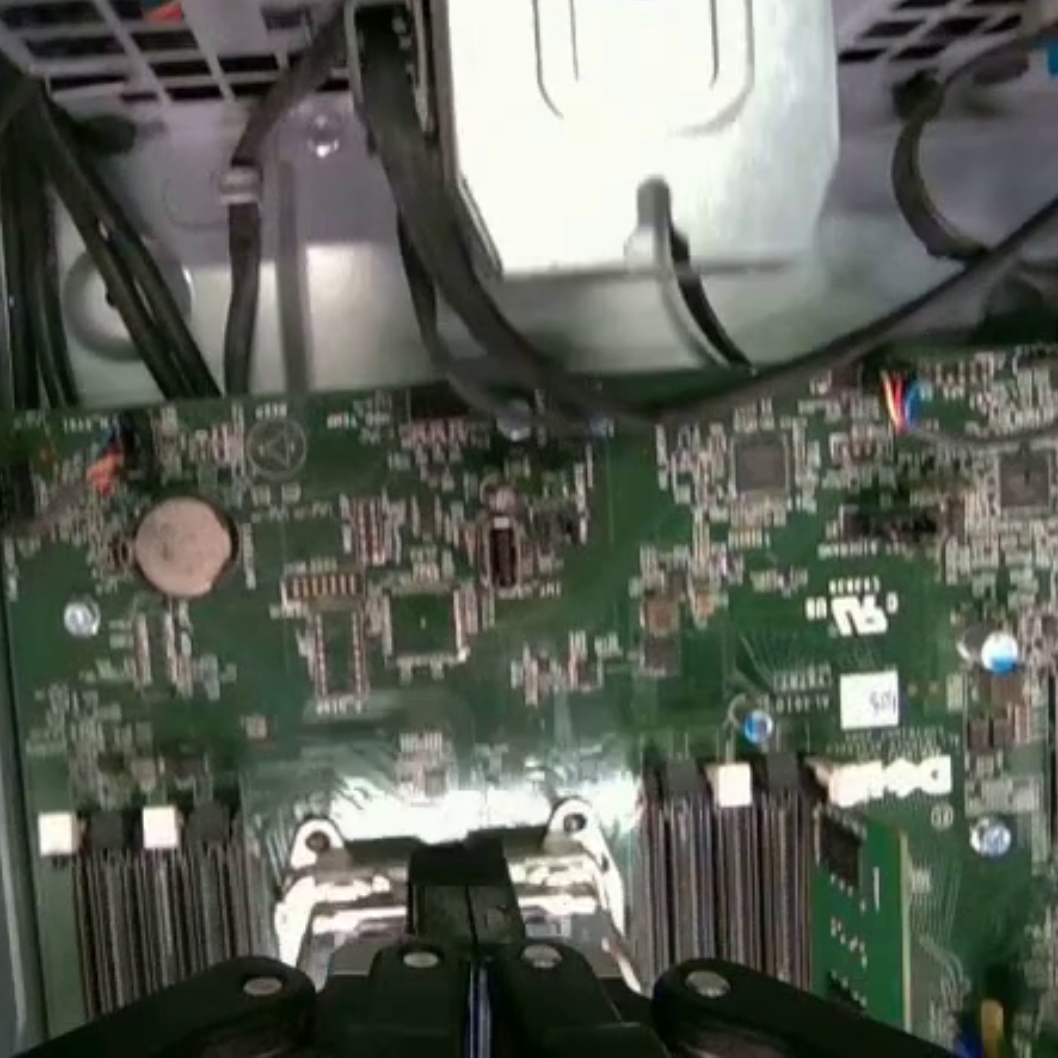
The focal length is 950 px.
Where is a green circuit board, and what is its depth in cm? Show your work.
Position in the image: (454, 629)
Opposite edges: (17, 712), (1049, 712)
Size in the image = 1049 - 17 = 1032 px
Actual size: about 22.5 cm
Distance from the camera = focal length * actual size / size in the image = 950 * 22.5 / 1032 = 20.7 cm
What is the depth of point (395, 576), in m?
0.202
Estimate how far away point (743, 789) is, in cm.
18.7
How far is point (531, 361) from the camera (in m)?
0.149
